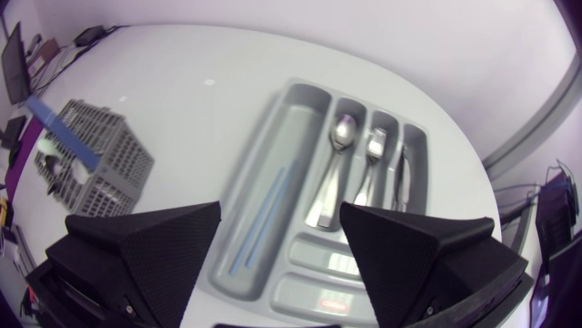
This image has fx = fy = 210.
The camera depth at the spot at pixel x=361, y=293 is 22.9 centimetres.
From the lens, the spot at pixel x=320, y=61 is about 48.2 centimetres away.
Between the spot at pixel x=235, y=218 and the spoon located at x=338, y=137, the more distant from the lens is the spoon located at x=338, y=137.
Between the spot at pixel x=255, y=243 and the spot at pixel x=205, y=137, the object deeper in the scene is the spot at pixel x=205, y=137.
The spot at pixel x=171, y=83 is at a depth of 41.2 centimetres.
